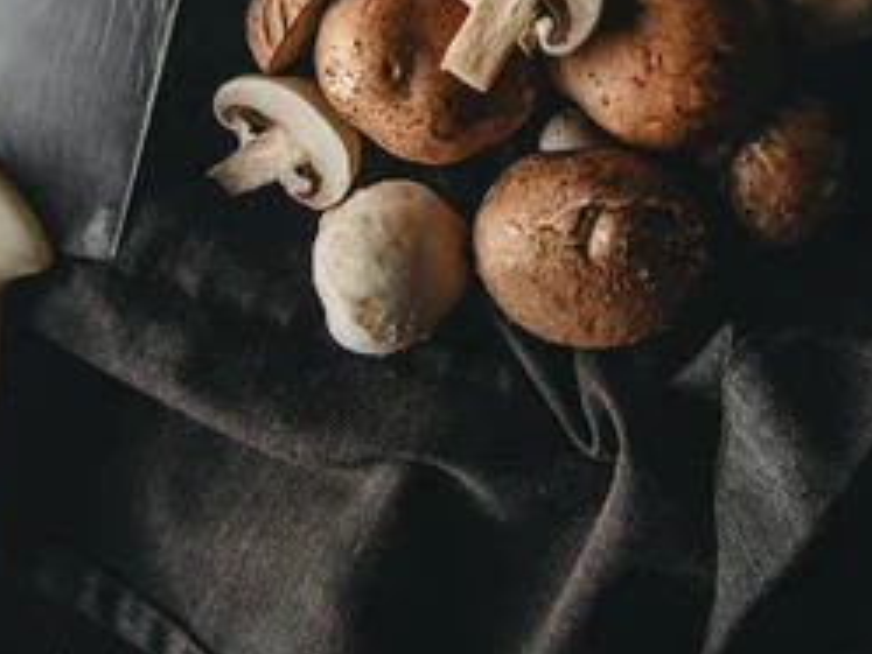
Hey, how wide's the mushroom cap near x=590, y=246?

roughly 5.3 centimeters

